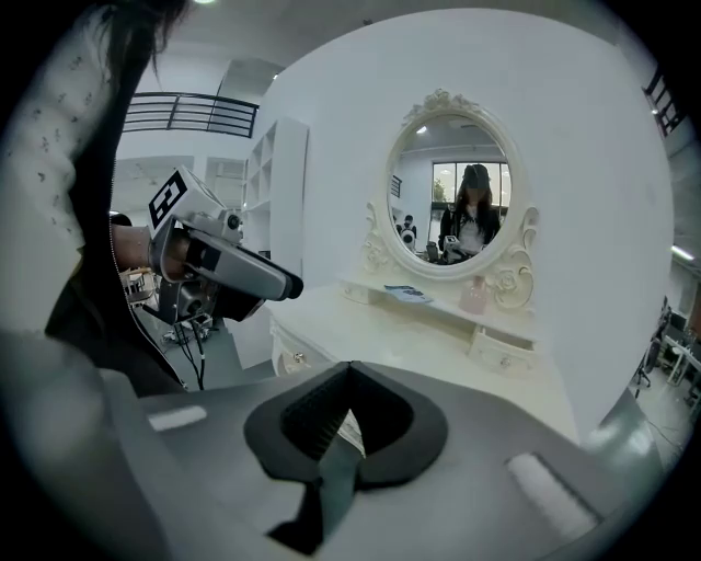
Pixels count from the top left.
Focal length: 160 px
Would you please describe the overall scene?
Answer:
A white dressing table with an ornate mirror stands against a white wall in a large indoor space, with a small pinkish bottle and a flat bluish item on its raised shelf. A person with long dark hair is reflected in the mirror, and a hand-held device with a black-and-white marker is visible on the left. The dark jaws of a gripper are in the foreground.
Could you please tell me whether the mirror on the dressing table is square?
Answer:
No, the mirror is oval.
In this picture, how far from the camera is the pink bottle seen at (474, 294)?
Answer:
39.9 cm
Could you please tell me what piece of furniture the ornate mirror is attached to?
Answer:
The white dressing table.
